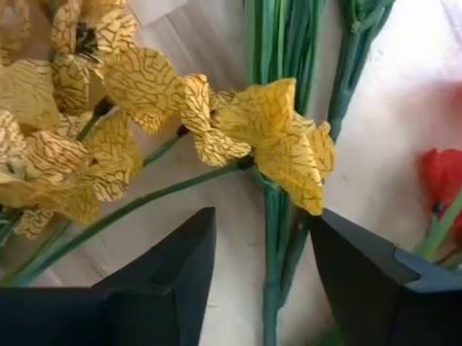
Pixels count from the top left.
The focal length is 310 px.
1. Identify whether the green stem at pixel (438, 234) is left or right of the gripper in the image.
I'm going with right.
